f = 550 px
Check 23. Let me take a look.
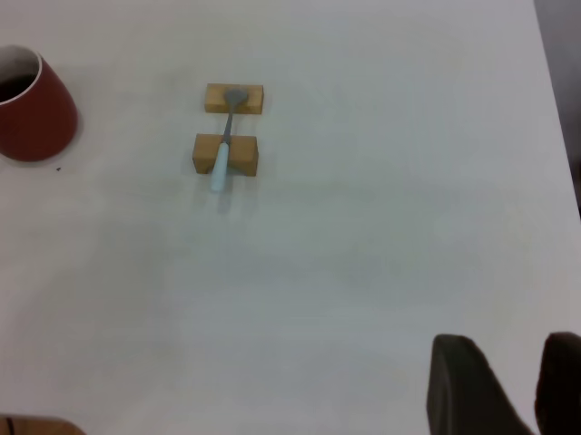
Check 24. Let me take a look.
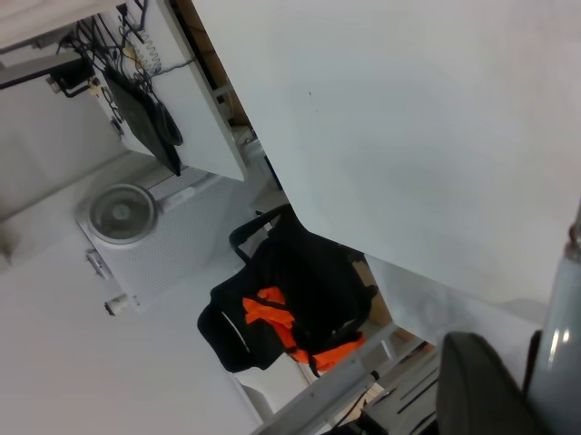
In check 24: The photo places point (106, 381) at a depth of 301.5cm.
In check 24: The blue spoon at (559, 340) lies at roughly 11.0cm from the camera.
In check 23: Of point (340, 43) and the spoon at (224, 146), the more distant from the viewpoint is point (340, 43).
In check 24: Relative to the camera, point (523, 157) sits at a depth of 41.3cm.
